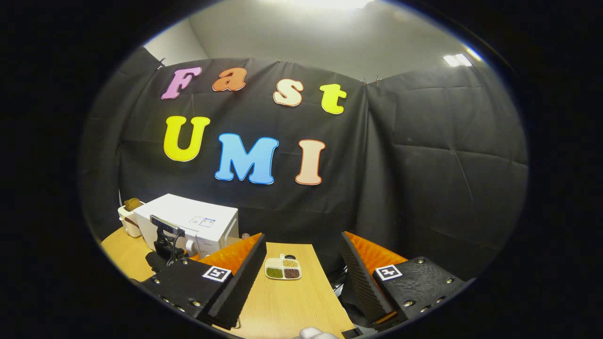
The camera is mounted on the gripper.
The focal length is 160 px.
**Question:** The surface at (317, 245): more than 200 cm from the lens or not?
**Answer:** no

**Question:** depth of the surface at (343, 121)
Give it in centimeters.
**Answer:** around 93.1 cm

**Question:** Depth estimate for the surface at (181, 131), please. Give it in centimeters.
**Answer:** around 67.1 cm

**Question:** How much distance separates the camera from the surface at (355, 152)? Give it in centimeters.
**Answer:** around 91.0 cm

